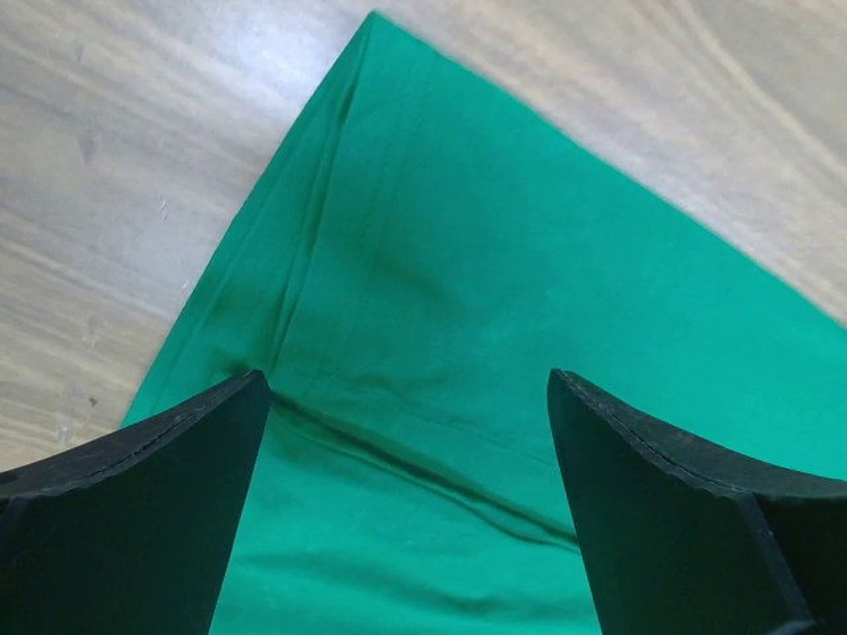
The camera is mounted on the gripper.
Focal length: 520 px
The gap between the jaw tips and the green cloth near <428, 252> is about 5 cm.
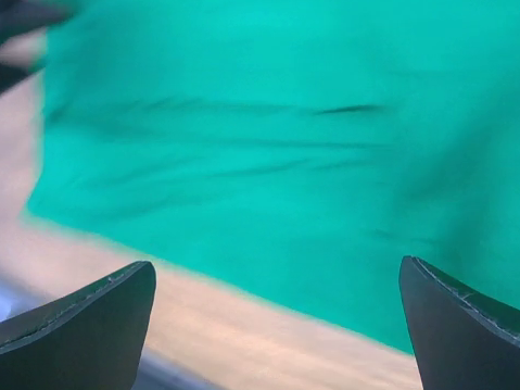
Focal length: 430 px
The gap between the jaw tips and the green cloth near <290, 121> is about 17 cm.
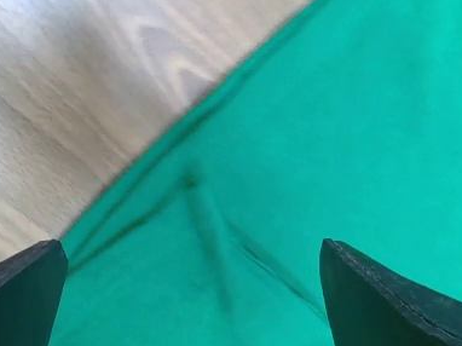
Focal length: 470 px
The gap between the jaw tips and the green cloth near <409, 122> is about 15 cm.
